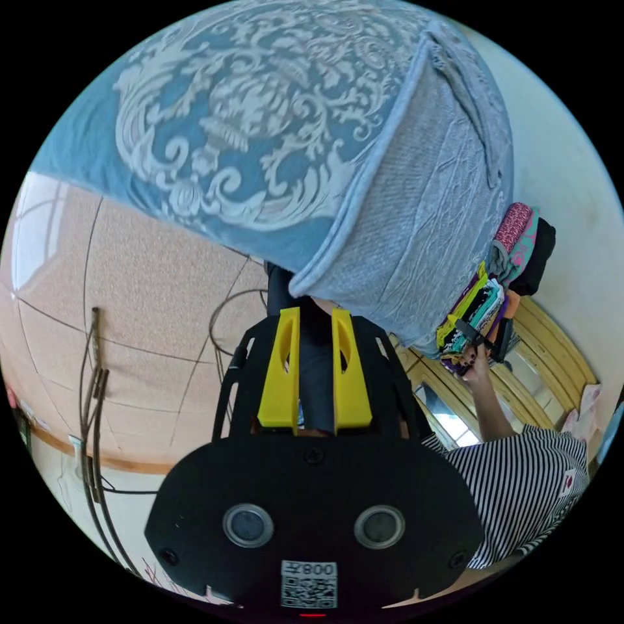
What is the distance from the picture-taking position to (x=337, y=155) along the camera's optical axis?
0.482ft

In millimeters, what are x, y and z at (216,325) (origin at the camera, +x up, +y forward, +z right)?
(-44, 895, -518)

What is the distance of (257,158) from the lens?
116mm

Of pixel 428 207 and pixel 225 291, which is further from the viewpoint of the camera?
pixel 225 291

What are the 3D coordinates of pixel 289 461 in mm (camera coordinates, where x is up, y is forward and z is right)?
(-44, 45, -7)

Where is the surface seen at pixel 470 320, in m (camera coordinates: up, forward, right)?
(-0.012, 0.660, 0.729)

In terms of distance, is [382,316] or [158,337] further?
[158,337]

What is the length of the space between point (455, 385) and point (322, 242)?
77.35 inches

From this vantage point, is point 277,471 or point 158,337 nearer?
point 277,471

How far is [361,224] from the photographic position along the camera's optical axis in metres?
0.20

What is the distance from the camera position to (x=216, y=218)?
0.463ft

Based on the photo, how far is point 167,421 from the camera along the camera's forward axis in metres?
1.18

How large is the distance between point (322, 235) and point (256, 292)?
0.77 metres

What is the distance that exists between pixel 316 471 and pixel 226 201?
0.612ft

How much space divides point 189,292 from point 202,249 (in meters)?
0.21

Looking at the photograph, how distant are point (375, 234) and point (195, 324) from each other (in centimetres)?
93.3

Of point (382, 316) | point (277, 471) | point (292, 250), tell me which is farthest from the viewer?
point (382, 316)

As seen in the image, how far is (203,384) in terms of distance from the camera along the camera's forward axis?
111.6cm

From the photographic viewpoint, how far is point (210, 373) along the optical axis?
108.2 centimetres

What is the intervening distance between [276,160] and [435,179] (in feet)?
0.85

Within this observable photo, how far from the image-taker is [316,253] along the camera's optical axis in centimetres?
20.2

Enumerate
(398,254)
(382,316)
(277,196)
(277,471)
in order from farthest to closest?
(382,316), (398,254), (277,196), (277,471)

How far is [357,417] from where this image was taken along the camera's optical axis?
63 millimetres
